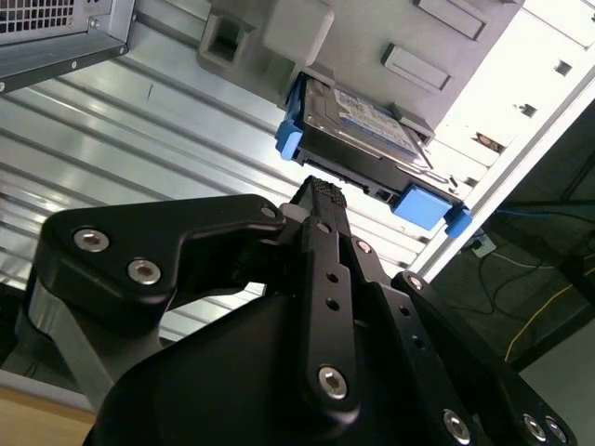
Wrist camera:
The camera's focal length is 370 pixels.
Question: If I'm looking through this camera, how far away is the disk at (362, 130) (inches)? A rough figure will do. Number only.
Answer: 9

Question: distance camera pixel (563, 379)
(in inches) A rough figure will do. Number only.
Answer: 60

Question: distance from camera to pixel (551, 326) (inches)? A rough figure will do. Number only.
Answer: 62

